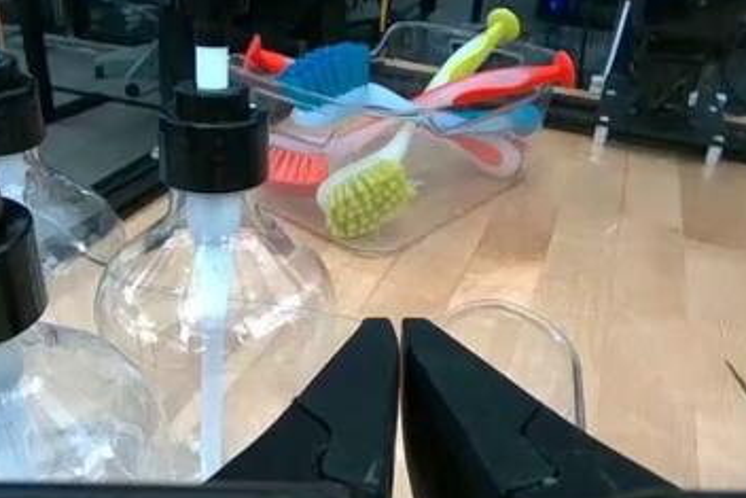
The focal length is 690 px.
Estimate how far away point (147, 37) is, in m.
3.525
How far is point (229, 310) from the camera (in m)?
0.199
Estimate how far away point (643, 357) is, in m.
0.392
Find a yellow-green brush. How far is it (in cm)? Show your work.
Position in the image: (363, 196)
Edges: (359, 161), (397, 215)
Size in pixels = sqrt((397 - 359)**2 + (215 - 161)**2) = 66 px
Actual size ~ 4.8 cm
Depth = focal length * actual size / size in pixels = 690 * 4.8 / 66 = 50.2 cm
